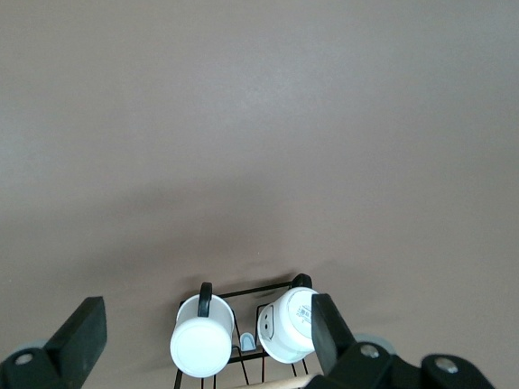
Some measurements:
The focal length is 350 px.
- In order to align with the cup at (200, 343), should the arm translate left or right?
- To center on the cup at (200, 343), the arm must translate left.
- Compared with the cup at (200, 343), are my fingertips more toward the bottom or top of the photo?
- The fingertips are closer to the top edge than the cup at (200, 343).
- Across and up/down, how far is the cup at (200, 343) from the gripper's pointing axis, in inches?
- The alignment correction needed for the cup at (200, 343) in the gripper's frame is 1 in left and 8 in down.
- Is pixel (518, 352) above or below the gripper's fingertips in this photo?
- In the photo, pixel (518, 352) is below the gripper's fingertips.
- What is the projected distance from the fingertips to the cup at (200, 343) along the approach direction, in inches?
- Only counting the approach direction, the cup at (200, 343) is forward of the fingertip plane by 11 in.
